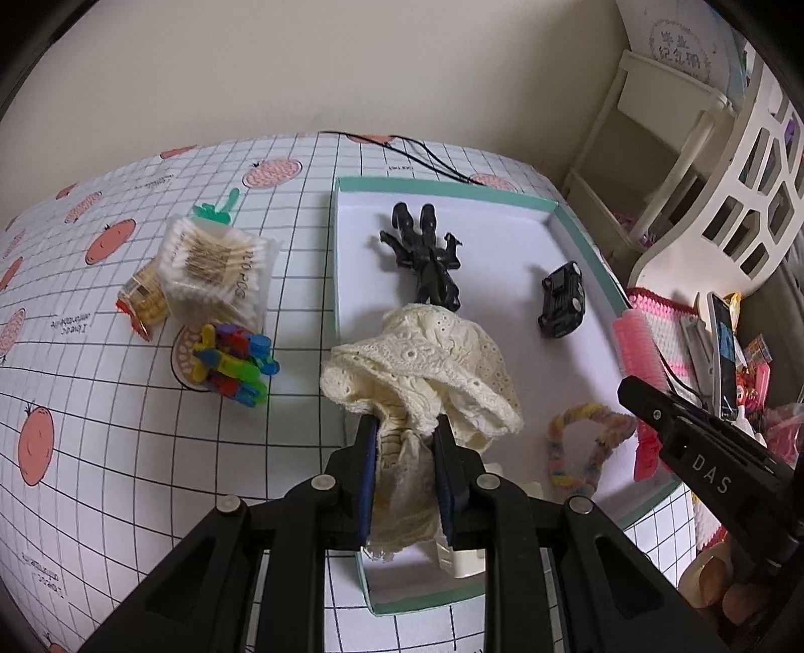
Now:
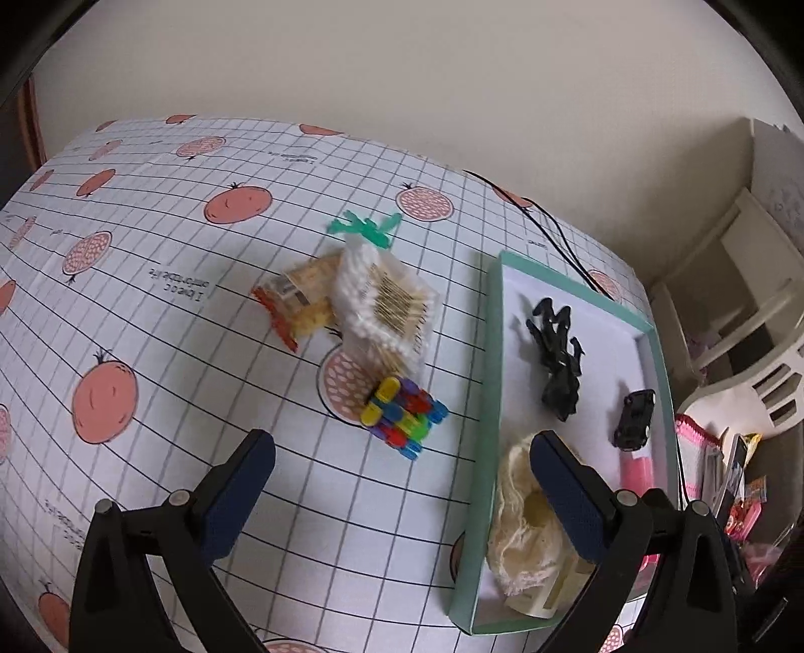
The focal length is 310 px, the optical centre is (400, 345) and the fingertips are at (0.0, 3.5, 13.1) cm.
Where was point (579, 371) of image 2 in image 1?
[456, 263]
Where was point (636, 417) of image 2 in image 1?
[560, 296]
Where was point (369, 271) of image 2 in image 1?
[180, 240]
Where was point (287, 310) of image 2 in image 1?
[133, 305]
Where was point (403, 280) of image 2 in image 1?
[224, 238]
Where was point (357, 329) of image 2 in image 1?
[175, 294]
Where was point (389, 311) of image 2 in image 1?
[204, 267]
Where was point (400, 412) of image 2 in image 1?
[218, 356]
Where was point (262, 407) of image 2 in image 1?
[132, 401]
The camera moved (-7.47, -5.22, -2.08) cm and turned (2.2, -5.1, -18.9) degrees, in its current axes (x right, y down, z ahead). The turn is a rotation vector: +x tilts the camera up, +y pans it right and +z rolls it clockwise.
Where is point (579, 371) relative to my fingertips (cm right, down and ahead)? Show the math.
Match in image 1: (456, 263)
Lens distortion: too large to triangulate
Depth ≈ 22.0 cm
Right of the camera ≈ 14.4 cm
Down from the camera ≈ 2.1 cm
From the fingertips = (right, down, depth) - fingertips = (14.4, 2.1, 22.0) - (0.0, 3.5, 13.1) = (14.4, -1.4, 8.9) cm
Between the fingers? no
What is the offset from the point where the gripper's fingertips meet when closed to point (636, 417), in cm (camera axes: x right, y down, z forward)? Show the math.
Match in image 1: (560, 296)
Lens distortion: too large to triangulate
Depth ≈ 21.9 cm
Right of the camera ≈ 21.8 cm
Down from the camera ≈ 6.6 cm
From the fingertips = (right, down, depth) - fingertips = (21.8, 6.6, 21.9) - (0.0, 3.5, 13.1) = (21.8, 3.1, 8.8) cm
Between the fingers? no
